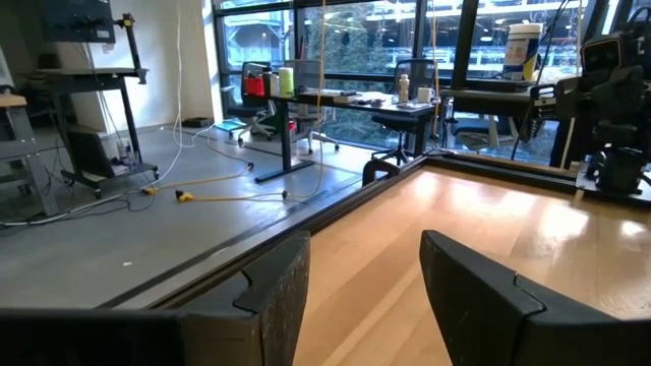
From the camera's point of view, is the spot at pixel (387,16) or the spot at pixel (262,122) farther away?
spot at pixel (262,122)
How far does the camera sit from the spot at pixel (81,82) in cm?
267
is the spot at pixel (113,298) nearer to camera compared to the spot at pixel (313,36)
yes
